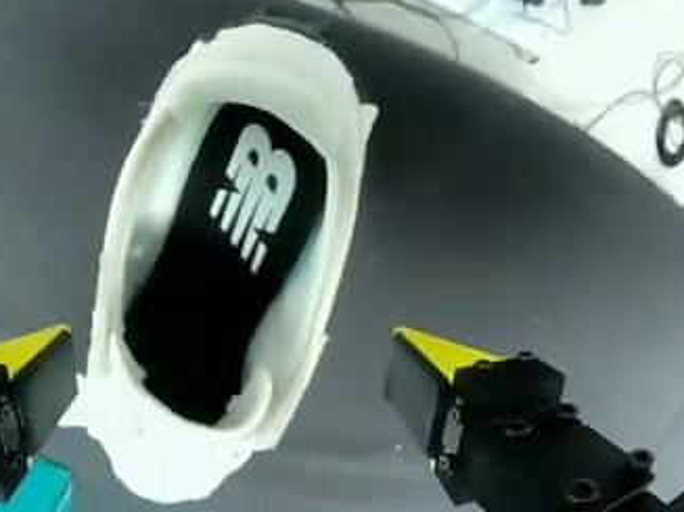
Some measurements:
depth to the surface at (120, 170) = 8.1 in
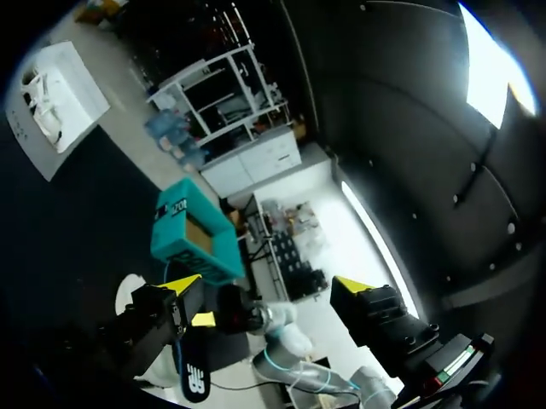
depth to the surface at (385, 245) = 95.9 in
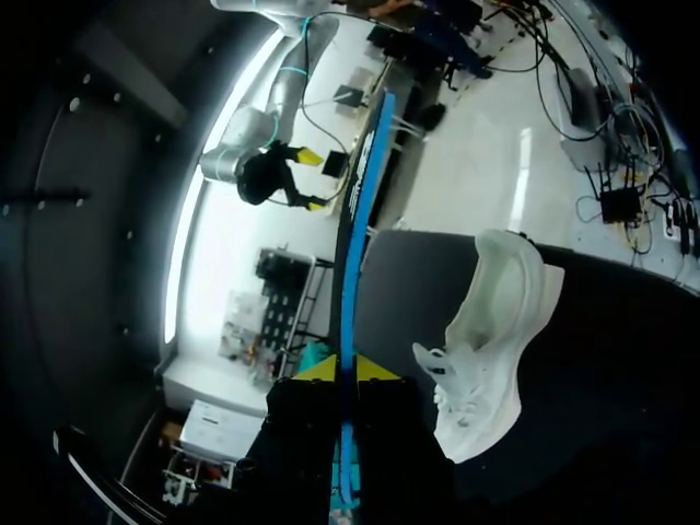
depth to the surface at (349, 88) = 94.6 in
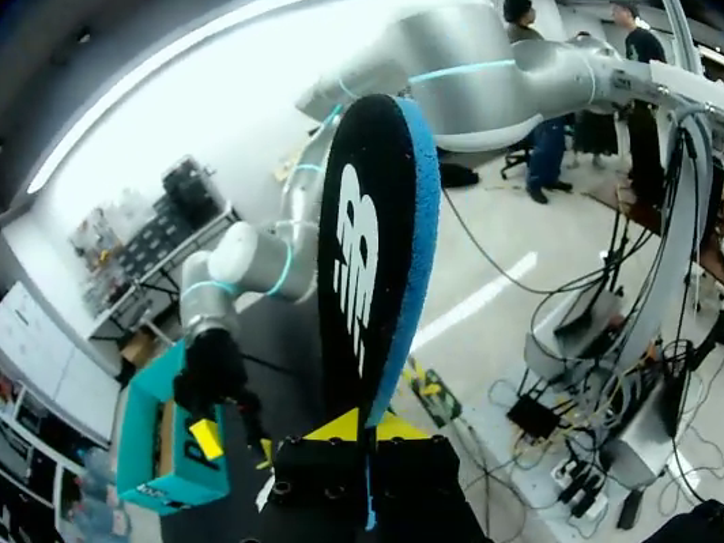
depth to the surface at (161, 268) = 106.2 in
